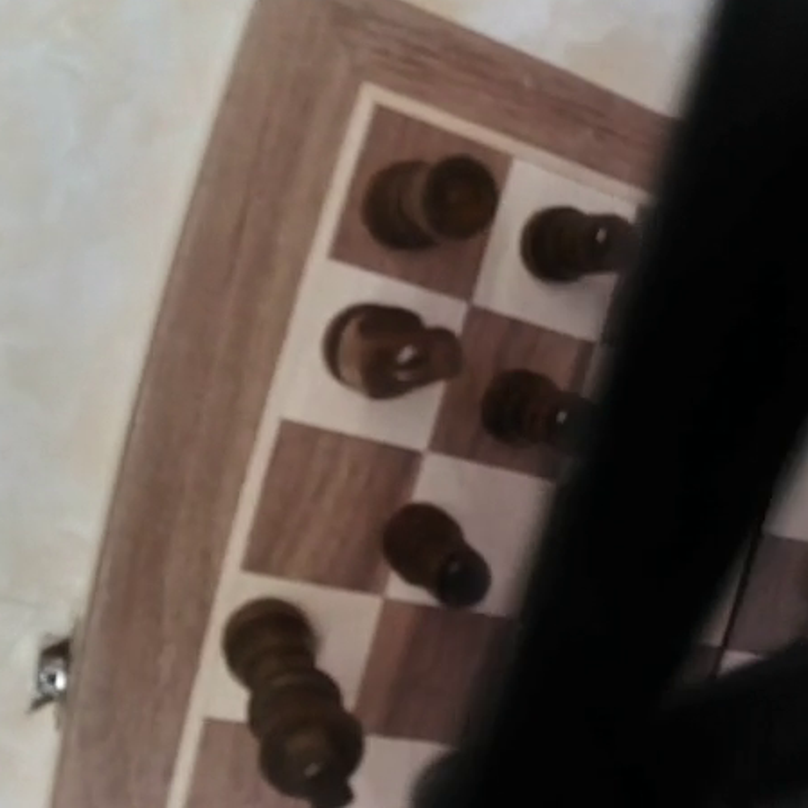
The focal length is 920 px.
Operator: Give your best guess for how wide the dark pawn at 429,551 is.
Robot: 1.3 cm
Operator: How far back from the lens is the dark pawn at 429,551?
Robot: 16.3 cm
